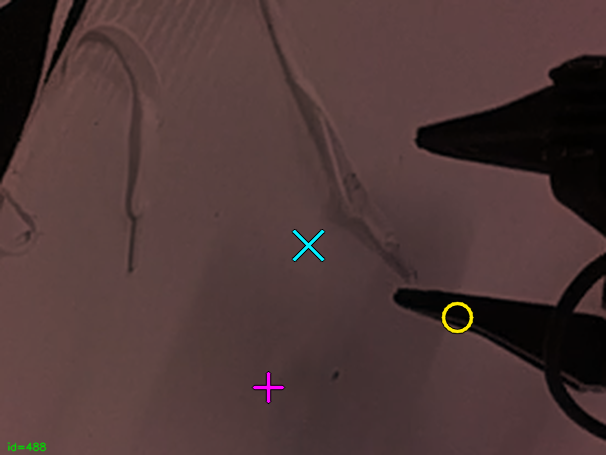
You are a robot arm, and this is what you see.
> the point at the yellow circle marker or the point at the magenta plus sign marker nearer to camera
the point at the yellow circle marker
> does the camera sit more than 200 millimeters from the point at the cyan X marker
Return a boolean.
true
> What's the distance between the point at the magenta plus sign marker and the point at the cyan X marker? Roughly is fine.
60 millimeters
